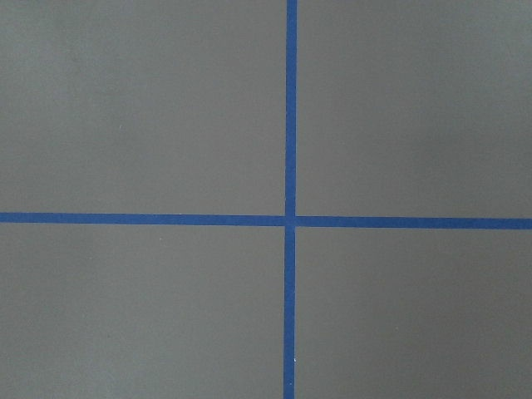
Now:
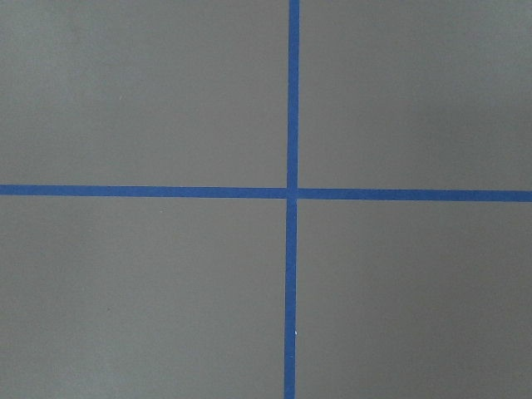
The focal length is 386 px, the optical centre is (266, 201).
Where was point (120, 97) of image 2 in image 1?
[120, 126]
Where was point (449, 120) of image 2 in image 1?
[447, 147]
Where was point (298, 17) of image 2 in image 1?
[296, 46]
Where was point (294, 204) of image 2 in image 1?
[293, 232]
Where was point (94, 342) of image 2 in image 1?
[94, 368]
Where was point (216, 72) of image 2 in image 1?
[214, 101]
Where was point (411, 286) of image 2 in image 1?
[410, 314]
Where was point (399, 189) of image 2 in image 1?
[397, 217]
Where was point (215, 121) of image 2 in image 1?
[214, 149]
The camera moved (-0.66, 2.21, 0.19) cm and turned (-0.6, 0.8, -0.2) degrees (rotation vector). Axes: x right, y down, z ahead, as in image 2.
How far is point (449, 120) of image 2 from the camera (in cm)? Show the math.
In image 1: (447, 147)
Lens distortion: small
Corrected for the turn = (447, 147) rotated by (0.6, -0.8, 0.2) degrees = (441, 144)
Disparity in y = 144 − 120 = 24 px
Pixels from centre = 144 − 201 = -57 px
Depth = (focal length × move down − pixels from centre × move ahead) / disparity = (386 × 2.21 − (-57) × 0.19) / 24 = (853.06 − (-10.83)) / 24 = 863.89 / 24 = 36.0 cm
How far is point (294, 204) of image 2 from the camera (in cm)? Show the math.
In image 1: (293, 232)
Lens distortion: small
Corrected for the turn = (293, 232) rotated by (0.6, -0.8, 0.2) degrees = (287, 228)
Disparity in y = 228 − 204 = 24 px
Pixels from centre = 228 − 201 = 27 px
Depth = (focal length × move down − pixels from centre × move ahead) / disparity = (386 × 2.21 − 27 × 0.19) / 24 = (853.06 − 5.13) / 24 = 847.93 / 24 = 35.3 cm
